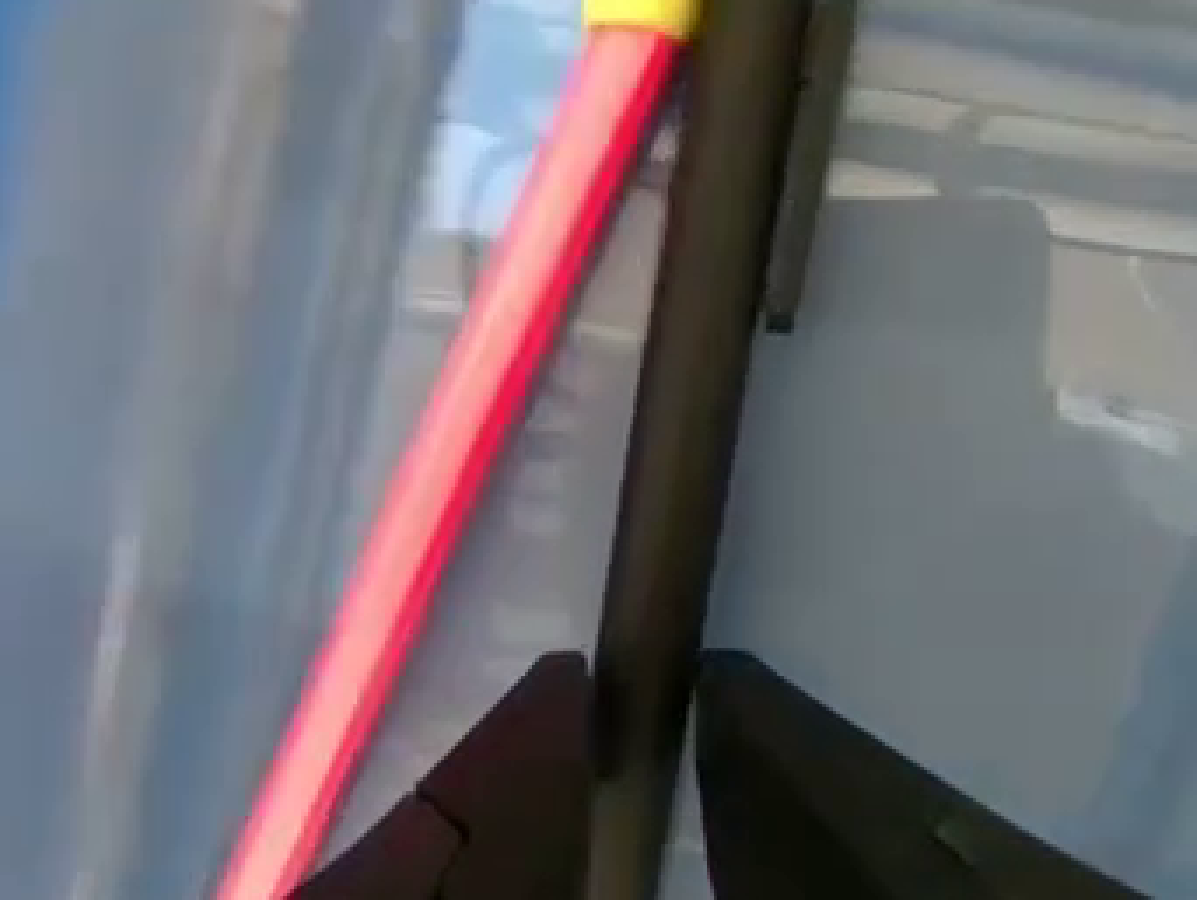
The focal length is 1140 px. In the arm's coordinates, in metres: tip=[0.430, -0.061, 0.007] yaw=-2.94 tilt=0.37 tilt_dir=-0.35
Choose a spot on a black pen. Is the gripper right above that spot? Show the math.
Black pen: at (663, 390)
Going straight down, the gripper lands at: (639, 692)
Error right in the picture ≈ 0.003 m
Error up in the picture ≈ 0.029 m
Picture right, in the arm's axes = (cos(yaw), sin(yaw)) = (cos(-2.94), sin(-2.94)) = (-0.980, -0.200)
Picture up, in the arm's axes = (-sin(yaw), cos(yaw)) = (0.200, -0.980)
Move = error right · picture right + error up · picture up = 0.003 · (-0.980, -0.200) + 0.029 · (0.200, -0.980) = (0.003, -0.029) m
Goal = tip + move = (0.430, -0.061) + (0.003, -0.029) = (0.433, -0.090) m
Length of the move = √(0.003² + (-0.029)²) = 0.029 m
Lined up (within 0.02 m)? 0.029 ≥ 0.02, so no
